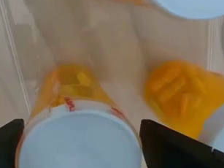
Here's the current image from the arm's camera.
Q1. Check whether the distance from the camera to the point at (65,160) is below 4 centimetres.
A1. nope

Q2. How far does the camera sit from the point at (199,146)?
A2. 8.4 centimetres

Q3. Let me check the distance from the point at (199,146) to the white-capped medicine bottle @ (77,152).
A3. 4.0 centimetres

Q4. Estimate the distance that separates the point at (17,143) and the point at (132,137).
A4. 4.3 centimetres

Q5. Please verify whether the lens is less than 17 centimetres from the point at (10,54).
A5. yep

Q6. Kindly provide the distance between the point at (112,4) and the point at (12,71).
A6. 7.2 centimetres

Q7. Distance of the white-capped medicine bottle @ (77,152) from the lens?
A7. 8.3 centimetres

Q8. Tell me how far it is between the point at (65,160) and the point at (10,54).
A8. 8.1 centimetres

